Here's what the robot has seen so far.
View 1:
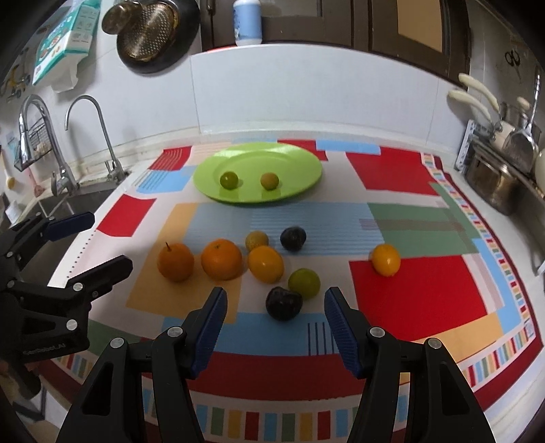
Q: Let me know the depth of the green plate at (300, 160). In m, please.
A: Around 0.368 m
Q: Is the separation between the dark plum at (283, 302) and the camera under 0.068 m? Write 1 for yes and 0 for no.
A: 0
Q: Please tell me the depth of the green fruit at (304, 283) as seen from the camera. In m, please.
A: Around 0.176 m
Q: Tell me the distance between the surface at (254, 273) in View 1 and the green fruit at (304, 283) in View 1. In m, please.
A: Around 0.047 m
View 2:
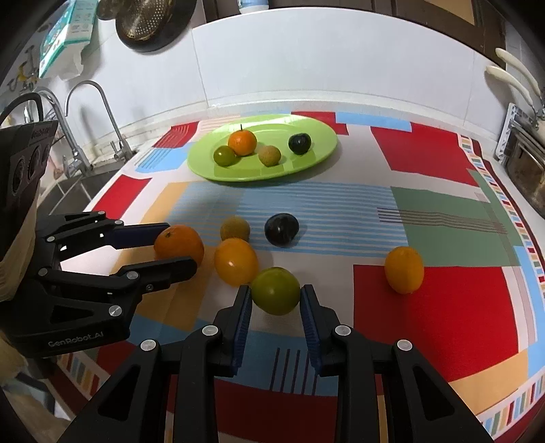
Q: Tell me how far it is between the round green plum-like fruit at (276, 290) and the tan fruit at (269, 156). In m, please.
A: Around 0.176 m
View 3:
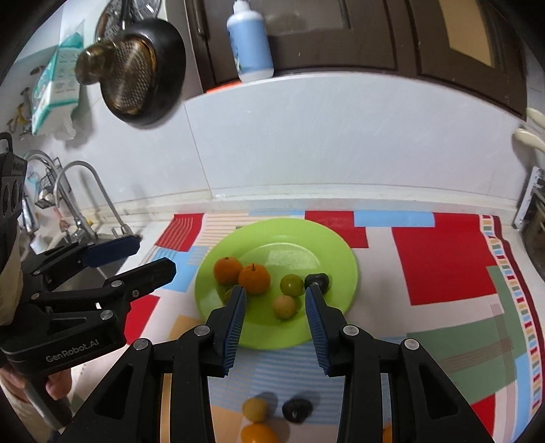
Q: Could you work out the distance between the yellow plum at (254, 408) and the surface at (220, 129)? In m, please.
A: Around 0.383 m
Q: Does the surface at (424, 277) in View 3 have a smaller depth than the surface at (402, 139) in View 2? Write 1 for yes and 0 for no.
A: 1
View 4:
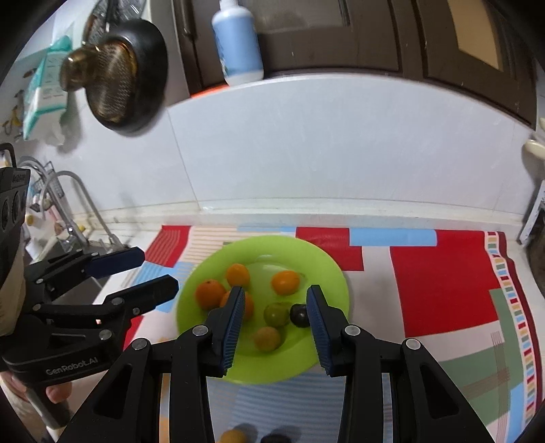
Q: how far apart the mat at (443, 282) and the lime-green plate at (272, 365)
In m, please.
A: Around 0.252 m
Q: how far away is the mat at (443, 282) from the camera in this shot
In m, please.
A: Around 0.223 m
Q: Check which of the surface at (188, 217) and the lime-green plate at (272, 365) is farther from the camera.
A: The surface at (188, 217)
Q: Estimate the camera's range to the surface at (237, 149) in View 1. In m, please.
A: Around 0.403 m
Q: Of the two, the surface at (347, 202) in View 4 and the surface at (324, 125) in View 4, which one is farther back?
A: The surface at (347, 202) in View 4
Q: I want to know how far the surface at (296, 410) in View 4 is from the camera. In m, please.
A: Around 0.151 m
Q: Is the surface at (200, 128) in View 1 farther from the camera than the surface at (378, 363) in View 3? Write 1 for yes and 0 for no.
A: 1
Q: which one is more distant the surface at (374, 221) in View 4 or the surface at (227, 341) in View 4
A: The surface at (374, 221) in View 4
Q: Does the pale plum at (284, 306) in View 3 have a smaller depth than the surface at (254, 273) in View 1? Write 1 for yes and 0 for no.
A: 0
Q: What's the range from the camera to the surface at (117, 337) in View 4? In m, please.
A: Around 0.069 m
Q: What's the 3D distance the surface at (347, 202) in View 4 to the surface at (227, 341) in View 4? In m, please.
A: Around 0.288 m
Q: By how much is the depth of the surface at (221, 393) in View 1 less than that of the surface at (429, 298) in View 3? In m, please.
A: 0.086 m
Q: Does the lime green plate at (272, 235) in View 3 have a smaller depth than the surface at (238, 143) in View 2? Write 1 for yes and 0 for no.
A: 0
